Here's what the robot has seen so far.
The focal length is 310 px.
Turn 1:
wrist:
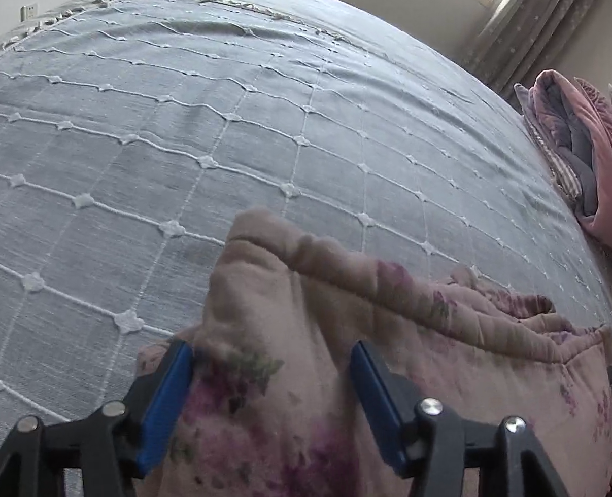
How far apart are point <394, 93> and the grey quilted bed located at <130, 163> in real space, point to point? about 0.44m
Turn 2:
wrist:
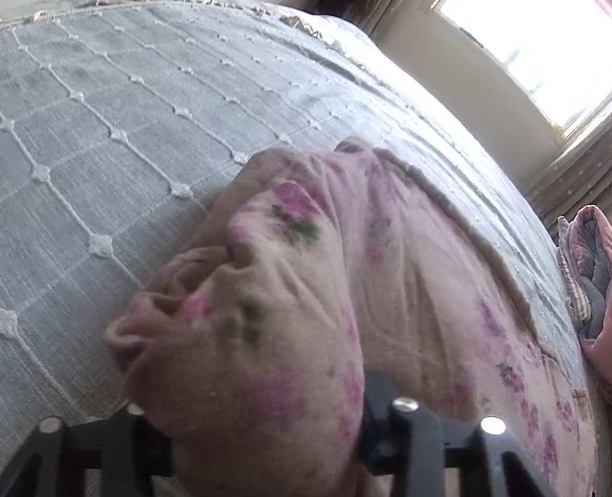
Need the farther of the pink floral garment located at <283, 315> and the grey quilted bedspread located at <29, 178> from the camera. the grey quilted bedspread
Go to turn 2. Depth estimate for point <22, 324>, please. about 0.09m
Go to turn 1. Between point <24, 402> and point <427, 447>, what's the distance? about 0.18m
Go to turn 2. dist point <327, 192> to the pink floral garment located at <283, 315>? about 0.09m
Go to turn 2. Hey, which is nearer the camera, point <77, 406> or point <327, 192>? point <77, 406>
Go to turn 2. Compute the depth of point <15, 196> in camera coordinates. about 0.11m
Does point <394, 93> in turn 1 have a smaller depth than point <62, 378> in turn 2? no
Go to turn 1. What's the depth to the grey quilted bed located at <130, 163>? about 0.20m
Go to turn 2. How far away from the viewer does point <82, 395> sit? about 0.09m
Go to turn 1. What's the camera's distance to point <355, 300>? about 0.13m
